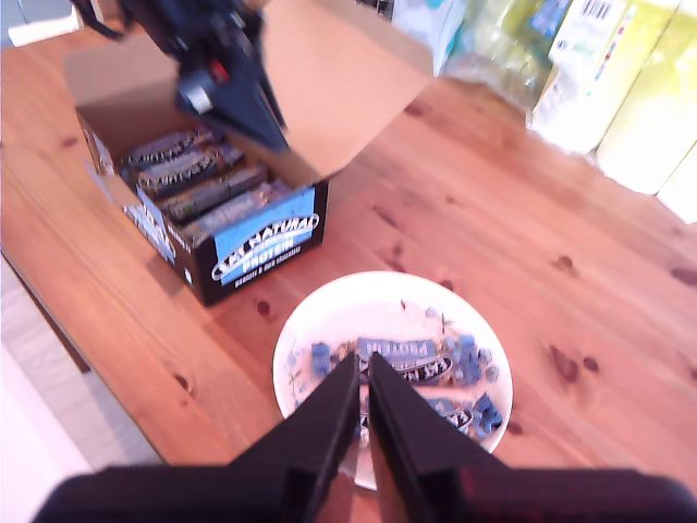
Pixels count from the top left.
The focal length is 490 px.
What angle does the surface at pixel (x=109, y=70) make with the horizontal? 52 deg.
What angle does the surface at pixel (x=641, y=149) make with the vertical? 3 deg.
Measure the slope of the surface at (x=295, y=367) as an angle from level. 33 deg.
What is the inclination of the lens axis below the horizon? 49 deg.
